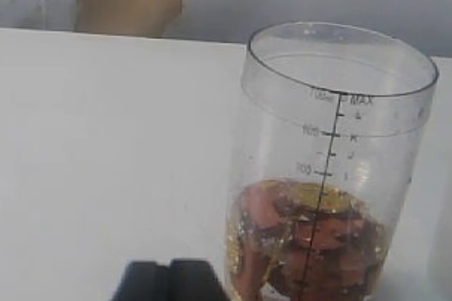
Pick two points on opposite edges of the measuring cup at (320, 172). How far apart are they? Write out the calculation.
Real span ≈ 7.9 cm
Endpoints: (234, 162), (407, 182)
Span in pixels = √((407 − 234)² + (182 − 162)²) = 174 px
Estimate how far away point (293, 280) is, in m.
0.346
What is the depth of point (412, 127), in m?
0.314
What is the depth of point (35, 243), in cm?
43.5
